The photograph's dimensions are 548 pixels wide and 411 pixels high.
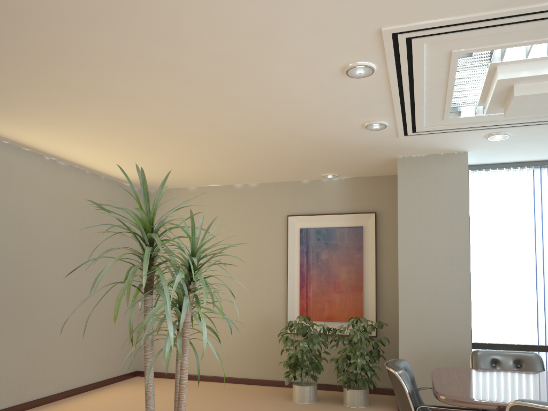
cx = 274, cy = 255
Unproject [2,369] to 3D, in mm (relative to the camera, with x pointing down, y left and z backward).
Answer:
(1255, 2994, -5203)

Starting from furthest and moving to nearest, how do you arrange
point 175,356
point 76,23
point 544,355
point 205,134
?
point 175,356 → point 544,355 → point 205,134 → point 76,23

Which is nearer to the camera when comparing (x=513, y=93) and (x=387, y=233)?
(x=513, y=93)

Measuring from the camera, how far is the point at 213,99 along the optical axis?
4.02m

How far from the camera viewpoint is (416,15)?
9.03 ft

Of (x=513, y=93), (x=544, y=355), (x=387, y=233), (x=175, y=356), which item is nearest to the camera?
(x=513, y=93)

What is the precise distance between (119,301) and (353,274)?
194 inches

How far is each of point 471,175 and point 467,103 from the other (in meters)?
2.21

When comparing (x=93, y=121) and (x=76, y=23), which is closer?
(x=76, y=23)

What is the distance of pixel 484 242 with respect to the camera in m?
6.06

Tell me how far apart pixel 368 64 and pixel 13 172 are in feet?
13.7

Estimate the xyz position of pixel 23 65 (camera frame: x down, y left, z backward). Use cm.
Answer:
(-138, 181, -341)

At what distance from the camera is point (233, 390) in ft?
21.7

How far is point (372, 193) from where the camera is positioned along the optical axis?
6692 mm

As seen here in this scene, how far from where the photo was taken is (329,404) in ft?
19.4

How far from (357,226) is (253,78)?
3.50 meters

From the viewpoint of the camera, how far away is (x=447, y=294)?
214 inches

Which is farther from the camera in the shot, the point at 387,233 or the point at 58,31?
the point at 387,233

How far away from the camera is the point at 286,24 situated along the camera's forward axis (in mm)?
2856

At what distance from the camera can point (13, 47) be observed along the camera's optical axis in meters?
3.17

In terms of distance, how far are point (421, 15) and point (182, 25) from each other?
1.42 metres

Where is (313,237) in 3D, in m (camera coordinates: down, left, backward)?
(-0.27, -0.57, -6.87)

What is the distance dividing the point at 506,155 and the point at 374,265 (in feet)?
6.98
